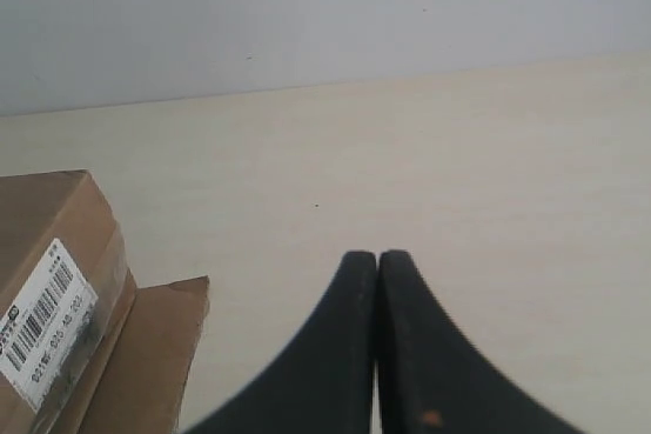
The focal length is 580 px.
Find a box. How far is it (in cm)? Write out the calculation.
Location: (66, 281)
Opposite edges: (68, 172), (68, 401)
Size in pixels = 401 − 172 = 229 px
True size ≈ 13.0 cm
Distance = focal length × true size / size in pixels = 580 × 13.0 / 229 = 32.9 cm
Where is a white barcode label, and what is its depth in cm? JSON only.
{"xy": [51, 311], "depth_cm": 30.0}
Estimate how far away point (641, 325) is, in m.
0.360
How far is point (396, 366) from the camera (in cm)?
7.9
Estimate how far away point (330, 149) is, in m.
0.580
